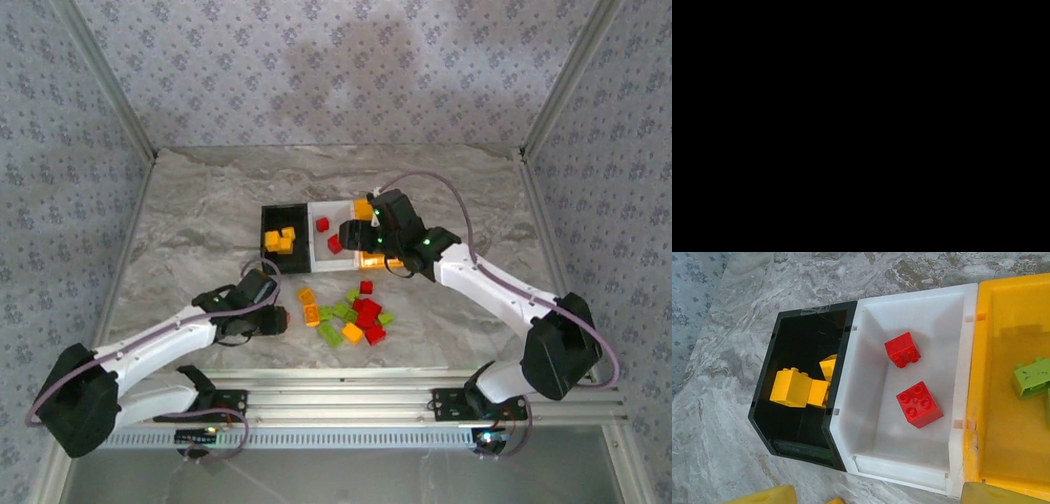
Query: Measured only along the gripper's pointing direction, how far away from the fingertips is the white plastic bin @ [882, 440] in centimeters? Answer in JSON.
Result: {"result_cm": 17.5}
